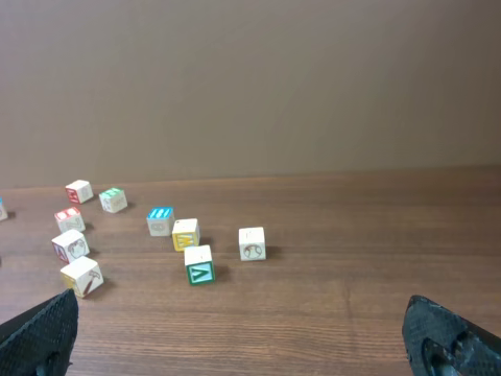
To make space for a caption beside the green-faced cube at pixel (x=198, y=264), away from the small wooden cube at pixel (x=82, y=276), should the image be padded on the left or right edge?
Right.
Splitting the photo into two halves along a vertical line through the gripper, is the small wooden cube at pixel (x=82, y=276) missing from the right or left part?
Right.
